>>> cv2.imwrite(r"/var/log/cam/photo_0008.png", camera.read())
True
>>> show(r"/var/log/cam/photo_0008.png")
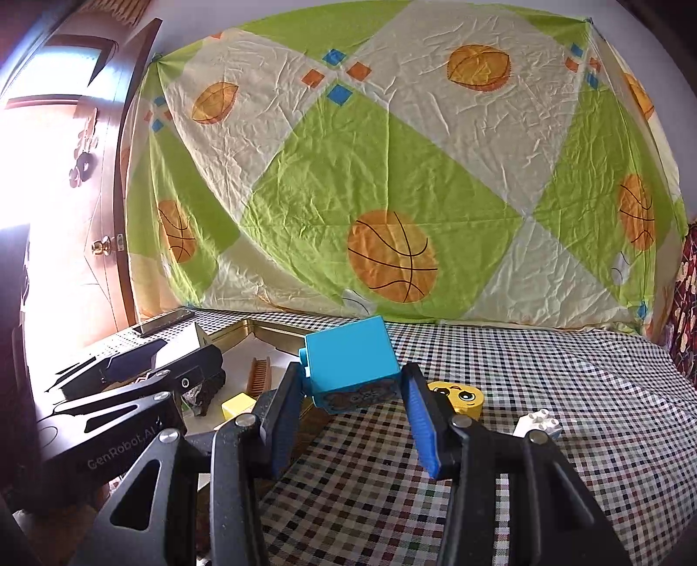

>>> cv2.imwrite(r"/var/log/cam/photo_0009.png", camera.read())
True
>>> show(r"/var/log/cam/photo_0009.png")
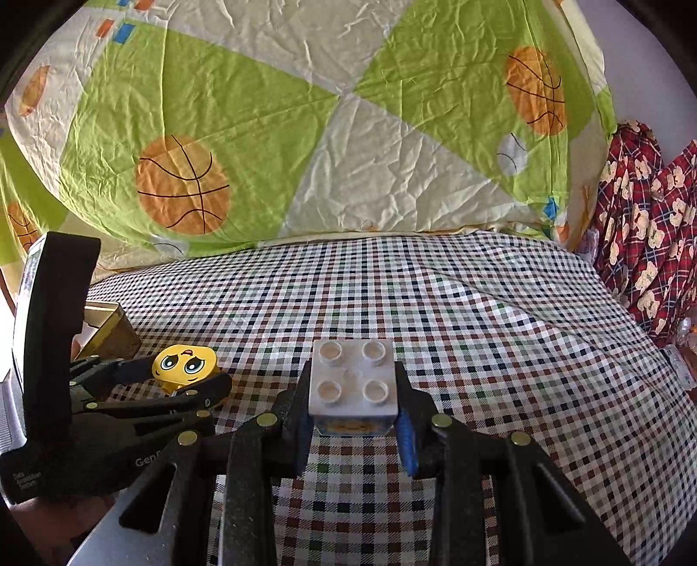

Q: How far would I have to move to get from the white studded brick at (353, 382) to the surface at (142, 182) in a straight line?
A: About 16.0 inches
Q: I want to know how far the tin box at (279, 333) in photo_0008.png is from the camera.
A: About 15.0 inches
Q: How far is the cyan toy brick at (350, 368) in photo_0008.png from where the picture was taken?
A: About 4.3 inches
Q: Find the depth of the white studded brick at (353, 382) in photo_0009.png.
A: About 3.7 inches
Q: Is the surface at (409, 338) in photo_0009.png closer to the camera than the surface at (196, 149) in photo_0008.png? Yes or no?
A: Yes
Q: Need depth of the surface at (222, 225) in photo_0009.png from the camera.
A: About 13.3 inches
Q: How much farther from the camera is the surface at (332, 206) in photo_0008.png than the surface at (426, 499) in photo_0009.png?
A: 13.1 inches
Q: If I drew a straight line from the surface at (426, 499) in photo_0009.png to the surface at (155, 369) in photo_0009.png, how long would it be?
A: About 8.0 inches
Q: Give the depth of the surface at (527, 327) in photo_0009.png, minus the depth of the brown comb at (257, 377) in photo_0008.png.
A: -3.2 inches
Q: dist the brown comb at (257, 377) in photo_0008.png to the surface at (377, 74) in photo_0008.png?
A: About 20.9 inches
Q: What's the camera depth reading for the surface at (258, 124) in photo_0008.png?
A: About 16.9 inches
